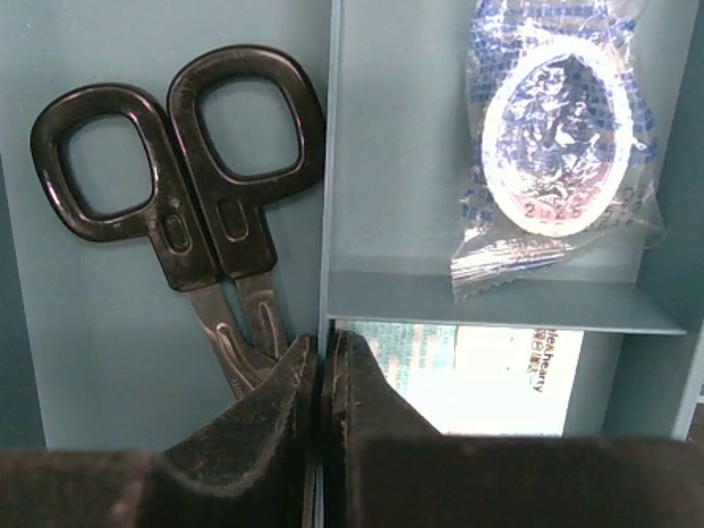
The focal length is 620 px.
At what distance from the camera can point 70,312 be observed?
0.486 feet

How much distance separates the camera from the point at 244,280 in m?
0.142

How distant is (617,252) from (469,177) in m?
0.041

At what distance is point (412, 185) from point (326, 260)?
1.04 inches

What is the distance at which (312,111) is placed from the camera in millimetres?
130

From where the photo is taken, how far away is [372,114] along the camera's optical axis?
133mm

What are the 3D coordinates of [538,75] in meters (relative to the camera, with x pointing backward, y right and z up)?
(-0.126, 0.038, 0.038)

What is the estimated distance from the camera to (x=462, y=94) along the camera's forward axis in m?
0.131

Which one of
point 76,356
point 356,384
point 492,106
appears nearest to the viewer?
point 356,384

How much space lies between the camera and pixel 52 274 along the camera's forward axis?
0.474ft

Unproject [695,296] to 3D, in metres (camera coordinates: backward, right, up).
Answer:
(-0.128, 0.072, -0.007)

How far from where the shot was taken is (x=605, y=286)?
0.145 meters

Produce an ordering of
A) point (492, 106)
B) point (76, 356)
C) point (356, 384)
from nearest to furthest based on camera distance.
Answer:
point (356, 384), point (492, 106), point (76, 356)

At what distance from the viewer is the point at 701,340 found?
0.128 metres

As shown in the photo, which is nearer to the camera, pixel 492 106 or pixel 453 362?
pixel 492 106

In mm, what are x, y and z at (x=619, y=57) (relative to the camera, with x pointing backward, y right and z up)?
(-126, 54, 42)

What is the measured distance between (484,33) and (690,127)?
0.049 metres

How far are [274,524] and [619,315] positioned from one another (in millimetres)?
96

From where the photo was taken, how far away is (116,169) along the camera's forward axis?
5.46 inches

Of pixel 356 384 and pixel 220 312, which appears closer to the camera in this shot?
pixel 356 384

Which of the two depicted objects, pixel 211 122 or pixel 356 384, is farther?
pixel 211 122

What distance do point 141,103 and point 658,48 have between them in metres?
0.110

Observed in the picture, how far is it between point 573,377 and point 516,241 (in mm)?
44
